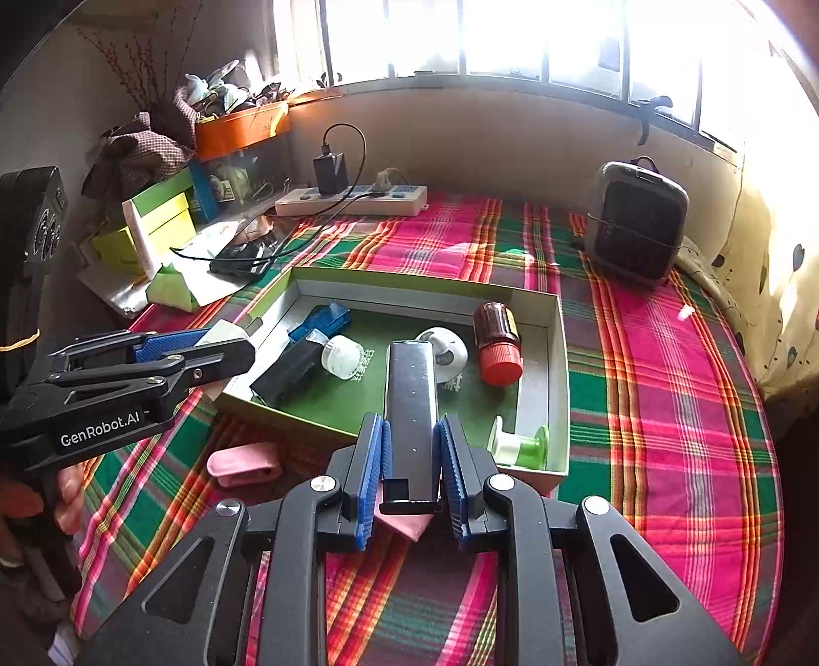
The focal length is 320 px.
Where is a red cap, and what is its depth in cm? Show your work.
Pixel: (501, 366)
Opposite edges: (480, 367), (521, 361)
Size in pixels = sqrt((521 - 480)^2 + (367 - 361)^2) = 41 px
Actual size ≈ 2.7 cm
Distance = focal length * actual size / size in pixels = 320 * 2.7 / 41 = 21.1 cm
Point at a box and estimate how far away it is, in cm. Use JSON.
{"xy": [390, 306], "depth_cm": 27.8}
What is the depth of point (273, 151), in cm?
54.2
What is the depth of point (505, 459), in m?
0.15
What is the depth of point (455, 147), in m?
0.47
